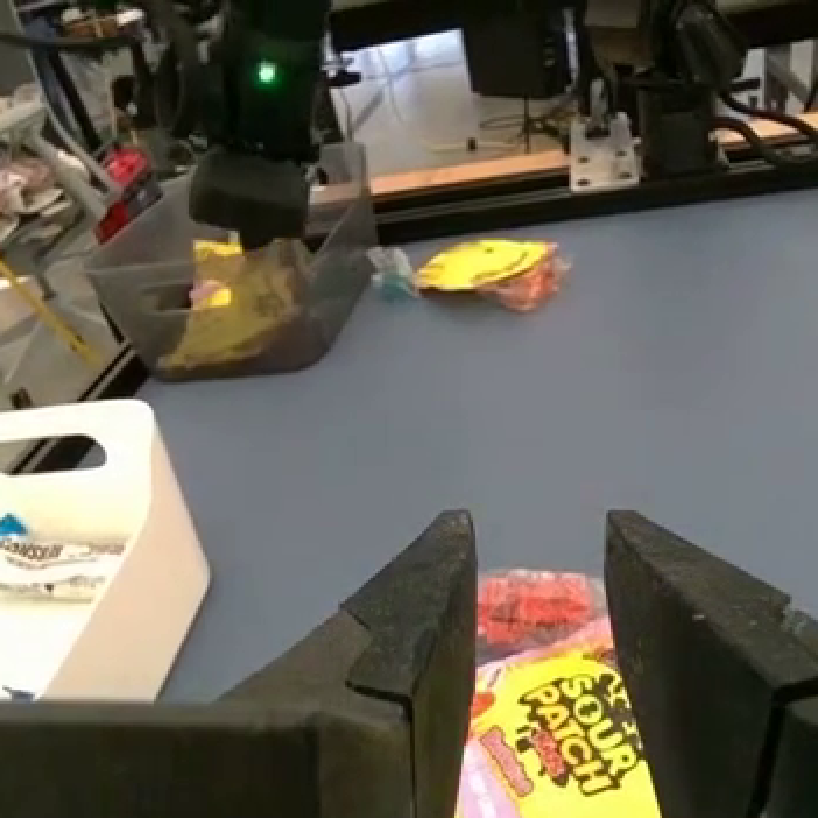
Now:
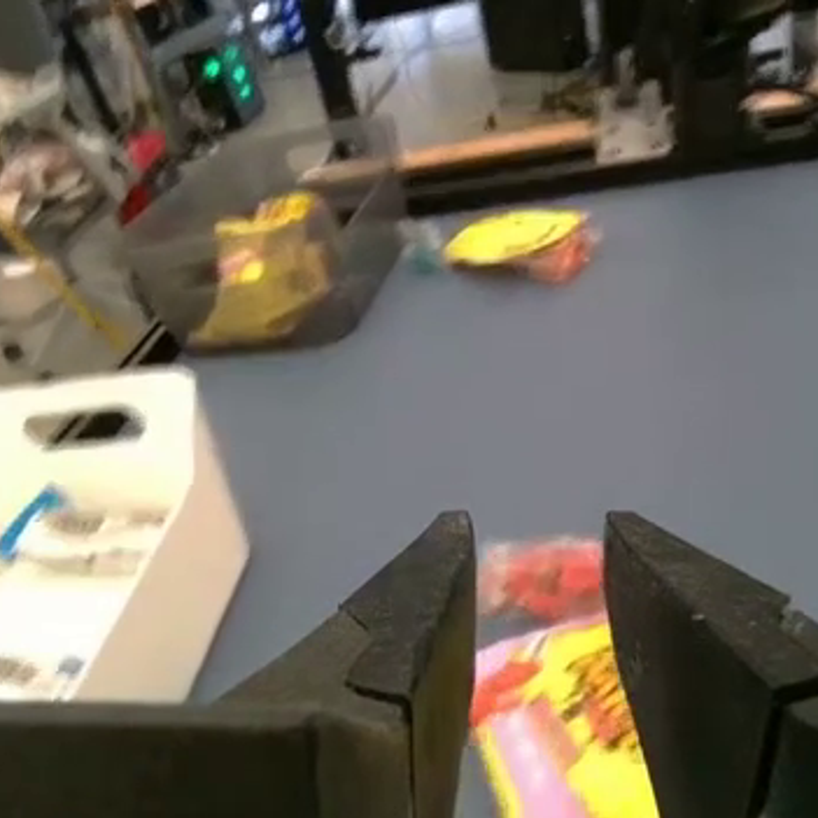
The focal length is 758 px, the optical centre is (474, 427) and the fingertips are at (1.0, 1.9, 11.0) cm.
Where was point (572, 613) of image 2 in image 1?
[528, 643]
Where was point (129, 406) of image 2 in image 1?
[90, 435]
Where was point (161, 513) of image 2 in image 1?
[121, 541]
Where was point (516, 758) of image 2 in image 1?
[467, 790]
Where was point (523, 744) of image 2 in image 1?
[474, 776]
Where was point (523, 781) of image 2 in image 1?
[474, 813]
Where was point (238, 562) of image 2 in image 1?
[200, 590]
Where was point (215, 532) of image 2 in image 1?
[176, 559]
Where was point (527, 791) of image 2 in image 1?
out of view
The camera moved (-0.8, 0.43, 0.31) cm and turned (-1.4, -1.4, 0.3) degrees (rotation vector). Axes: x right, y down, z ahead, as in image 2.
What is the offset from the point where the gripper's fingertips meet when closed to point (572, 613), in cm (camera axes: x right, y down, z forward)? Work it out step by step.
In image 1: (528, 643)
Lens distortion: small
Corrected for the turn = (528, 643) rotated by (1.4, 1.4, -0.3) degrees = (547, 623)
Parallax in x = 547 - 572 = -25 px
Pixels from centre = 547 - 474 = 73 px
Depth = (focal length * move right - pixels from centre * move ahead) / parallax = (758 * (-0.8) - 73 * 0.31) / (-25) = (-606.4 - 22.63) / (-25) = -629.03 / (-25) = 25.2 cm
Right of the camera = (x - centre x) * depth / focal length = (572 - 474) * 25.2 / 758 = 3.3 cm
Down from the camera = (y - centre y) * depth / focal length = (613 - 427) * 25.2 / 758 = 6.2 cm
From the fingertips = (right, down, depth) - fingertips = (3.3, 6.2, 25.2) - (1.0, 1.9, 11.0) = (2.3, 4.3, 14.2) cm
If I closed now, would that point be between the fingertips? no
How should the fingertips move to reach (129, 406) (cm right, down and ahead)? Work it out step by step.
In image 1: (90, 435)
Lens distortion: small, but the parallax is too slight for a reliable depth
Depth ~ 30.5 cm
Right of the camera = (x - centre x) * depth / focal length = (129 - 474) * 30.5 / 758 = -13.9 cm
Down from the camera = (y - centre y) * depth / focal length = (406 - 427) * 30.5 / 758 = -0.8 cm
From the fingertips = (right, down, depth) - fingertips = (-13.9, -0.8, 30.5) - (1.0, 1.9, 11.0) = (-14.9, -2.7, 19.5) cm
If I closed now, would that point be between the fingertips? no
